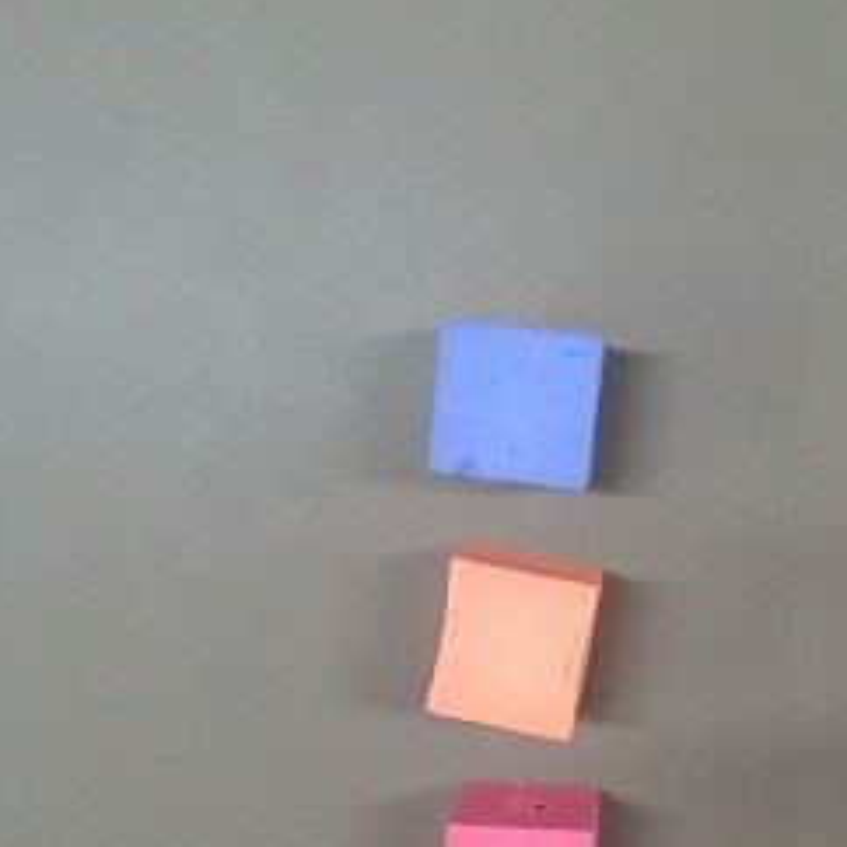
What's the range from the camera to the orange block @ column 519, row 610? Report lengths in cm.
around 53.2 centimetres
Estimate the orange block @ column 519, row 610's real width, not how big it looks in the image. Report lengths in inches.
around 2.2 inches
